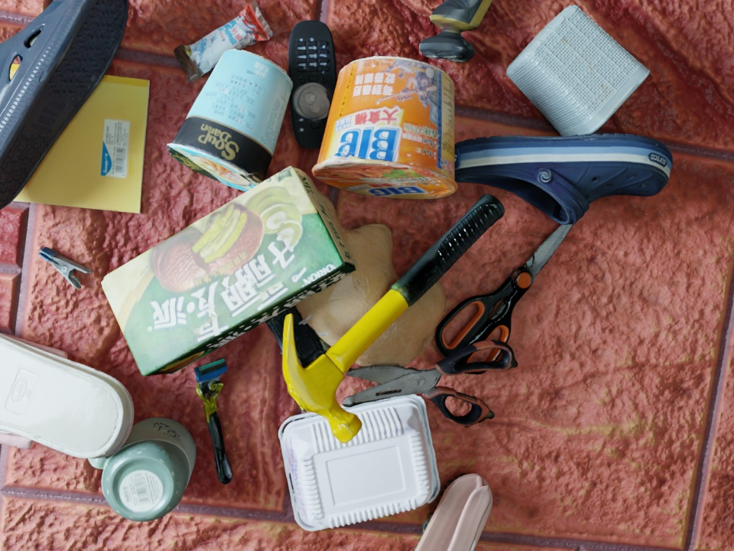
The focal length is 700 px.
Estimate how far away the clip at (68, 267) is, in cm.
75.1
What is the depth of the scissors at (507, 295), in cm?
81.5
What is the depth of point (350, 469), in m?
0.756
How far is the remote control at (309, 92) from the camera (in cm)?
76.4
